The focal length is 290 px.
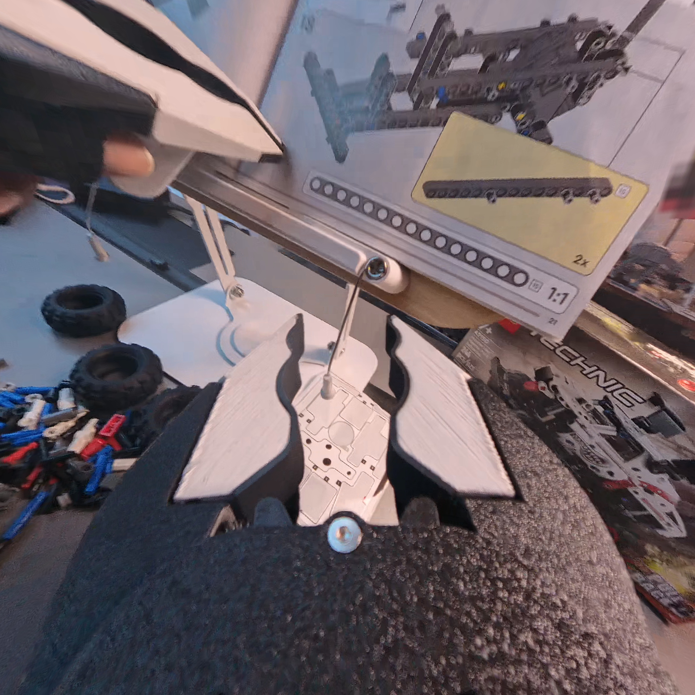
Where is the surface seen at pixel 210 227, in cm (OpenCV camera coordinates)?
(-11.9, -10.4, 25.2)

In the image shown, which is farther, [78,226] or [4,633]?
[78,226]

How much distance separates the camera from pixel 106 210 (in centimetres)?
41.3

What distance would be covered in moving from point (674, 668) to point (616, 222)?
31.0 cm

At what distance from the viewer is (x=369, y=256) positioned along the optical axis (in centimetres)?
14.4

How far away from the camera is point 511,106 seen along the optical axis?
126mm

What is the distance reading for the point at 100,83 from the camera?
90 mm

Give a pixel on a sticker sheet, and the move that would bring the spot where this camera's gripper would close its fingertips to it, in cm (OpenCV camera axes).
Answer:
(338, 443), offset (-0.8, 9.6, 9.5)

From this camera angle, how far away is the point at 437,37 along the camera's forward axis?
13.1cm

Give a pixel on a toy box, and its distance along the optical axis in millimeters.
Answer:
[586,425], 236 millimeters

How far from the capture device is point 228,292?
319 millimetres

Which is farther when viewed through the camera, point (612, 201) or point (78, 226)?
point (78, 226)

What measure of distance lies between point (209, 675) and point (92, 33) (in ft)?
0.55

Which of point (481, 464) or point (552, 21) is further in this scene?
point (552, 21)

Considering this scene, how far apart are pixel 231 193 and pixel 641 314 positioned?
170.1 cm

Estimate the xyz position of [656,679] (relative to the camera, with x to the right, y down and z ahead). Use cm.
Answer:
(4.3, 4.6, 4.0)

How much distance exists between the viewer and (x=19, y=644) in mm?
132

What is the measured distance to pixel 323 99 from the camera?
0.15 m

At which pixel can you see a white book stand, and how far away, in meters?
(263, 323), 0.321 meters

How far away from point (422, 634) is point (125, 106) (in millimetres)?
158
